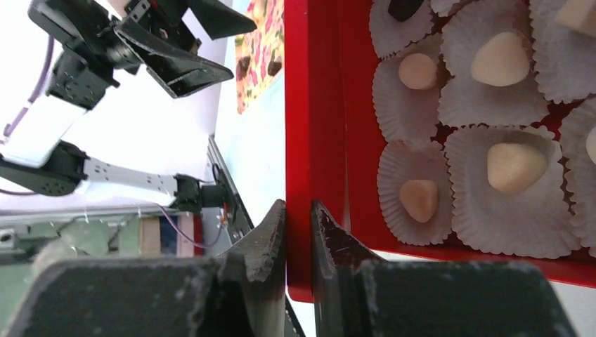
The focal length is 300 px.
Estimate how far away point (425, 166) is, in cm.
25.9
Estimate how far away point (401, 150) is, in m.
0.27
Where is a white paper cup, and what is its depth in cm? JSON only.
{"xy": [509, 225], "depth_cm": 21.4}
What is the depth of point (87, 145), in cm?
90.8
